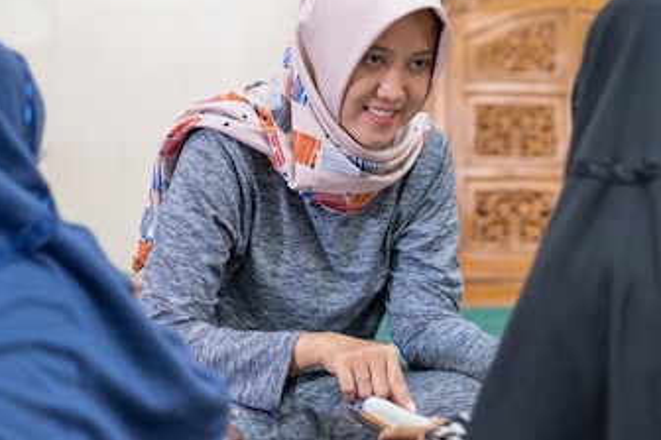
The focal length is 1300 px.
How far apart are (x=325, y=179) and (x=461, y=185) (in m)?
2.96

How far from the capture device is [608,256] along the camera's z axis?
1.04 m

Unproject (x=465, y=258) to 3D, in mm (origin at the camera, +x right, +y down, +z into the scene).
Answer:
(487, 139, 4686)

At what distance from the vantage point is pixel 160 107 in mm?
5459

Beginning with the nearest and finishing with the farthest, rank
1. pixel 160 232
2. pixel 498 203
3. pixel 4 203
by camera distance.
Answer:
pixel 4 203, pixel 160 232, pixel 498 203

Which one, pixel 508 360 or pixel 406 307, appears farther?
pixel 406 307

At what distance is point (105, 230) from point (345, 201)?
3701mm

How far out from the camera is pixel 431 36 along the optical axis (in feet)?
6.06

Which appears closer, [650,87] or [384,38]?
[650,87]

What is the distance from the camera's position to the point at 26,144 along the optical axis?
43.7 inches

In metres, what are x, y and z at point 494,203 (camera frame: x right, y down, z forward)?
(0.60, -0.06, 4.75)

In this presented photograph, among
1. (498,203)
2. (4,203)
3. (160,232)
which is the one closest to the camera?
(4,203)

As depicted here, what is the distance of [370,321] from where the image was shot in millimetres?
1983

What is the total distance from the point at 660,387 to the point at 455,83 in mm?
3703

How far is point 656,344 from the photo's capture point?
103 centimetres

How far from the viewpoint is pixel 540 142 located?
476 cm

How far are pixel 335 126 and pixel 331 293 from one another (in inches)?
9.9

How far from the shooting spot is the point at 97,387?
1.04m

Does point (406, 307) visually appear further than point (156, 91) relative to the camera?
No

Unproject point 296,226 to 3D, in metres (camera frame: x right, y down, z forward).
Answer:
(-0.05, 0.01, 1.87)

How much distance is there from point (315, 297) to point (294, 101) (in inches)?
11.3

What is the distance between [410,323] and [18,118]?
91cm

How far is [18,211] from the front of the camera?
1.00 metres
